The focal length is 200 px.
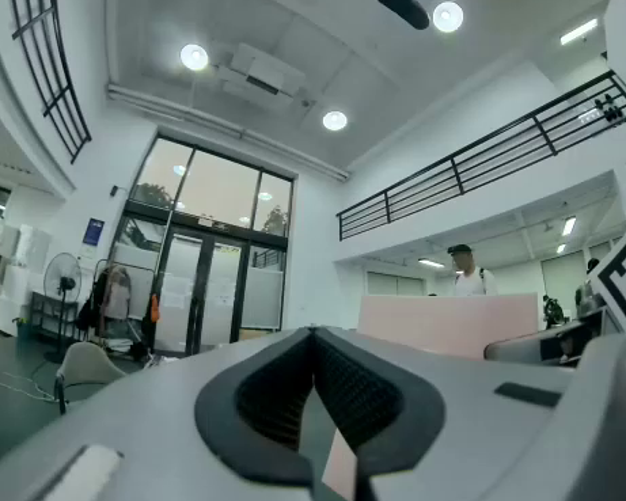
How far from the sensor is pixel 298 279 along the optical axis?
427.6 cm

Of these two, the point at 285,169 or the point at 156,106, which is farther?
the point at 285,169

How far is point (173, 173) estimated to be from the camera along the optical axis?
3.48 meters

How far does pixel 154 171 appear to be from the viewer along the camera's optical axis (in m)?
3.26

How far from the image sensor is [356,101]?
12.682ft

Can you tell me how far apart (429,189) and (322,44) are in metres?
3.44

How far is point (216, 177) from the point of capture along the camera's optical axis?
399.2 cm

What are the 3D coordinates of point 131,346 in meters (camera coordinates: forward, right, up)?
(2.308, -2.655, -1.506)

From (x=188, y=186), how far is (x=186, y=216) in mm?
696

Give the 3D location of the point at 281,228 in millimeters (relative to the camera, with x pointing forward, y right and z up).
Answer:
(4613, -713, 493)

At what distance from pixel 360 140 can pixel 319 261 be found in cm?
319.0

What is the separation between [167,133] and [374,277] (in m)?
6.12

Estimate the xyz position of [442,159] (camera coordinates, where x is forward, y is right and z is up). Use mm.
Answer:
(2930, 2189, 1484)

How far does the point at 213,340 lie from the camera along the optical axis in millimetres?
3362

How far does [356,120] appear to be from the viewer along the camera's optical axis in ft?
13.97

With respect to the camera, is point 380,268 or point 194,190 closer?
point 194,190

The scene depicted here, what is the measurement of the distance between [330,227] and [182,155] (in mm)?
3787

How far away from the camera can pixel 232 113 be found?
3881mm

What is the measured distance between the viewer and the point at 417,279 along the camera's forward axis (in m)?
6.73

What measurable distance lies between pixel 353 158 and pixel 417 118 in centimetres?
182.5
